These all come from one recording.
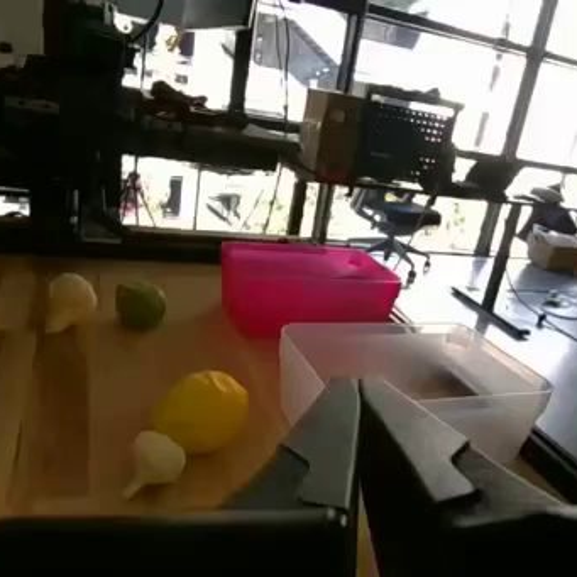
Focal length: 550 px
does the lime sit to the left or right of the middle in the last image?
left
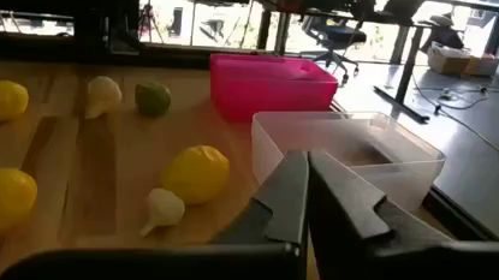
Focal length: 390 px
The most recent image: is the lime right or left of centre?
left
